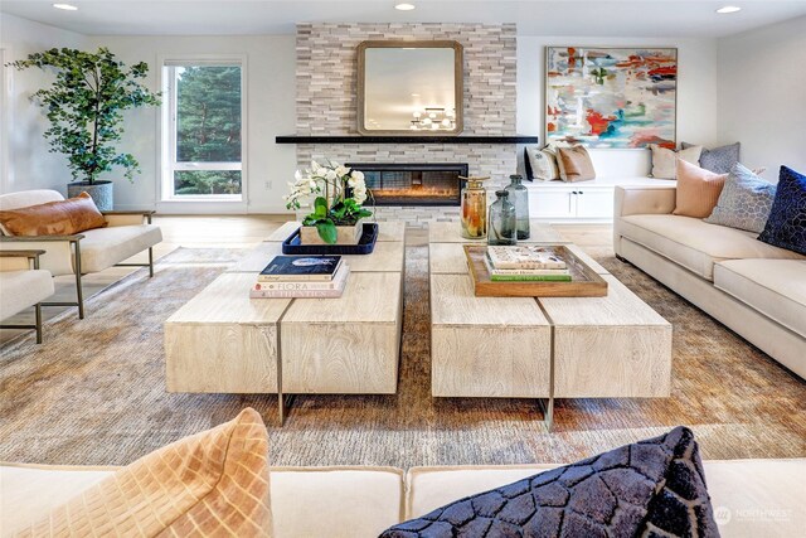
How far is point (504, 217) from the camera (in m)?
3.291
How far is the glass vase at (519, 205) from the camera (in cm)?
352.5
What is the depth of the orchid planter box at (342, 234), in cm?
333.0
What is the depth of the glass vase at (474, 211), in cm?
374.6
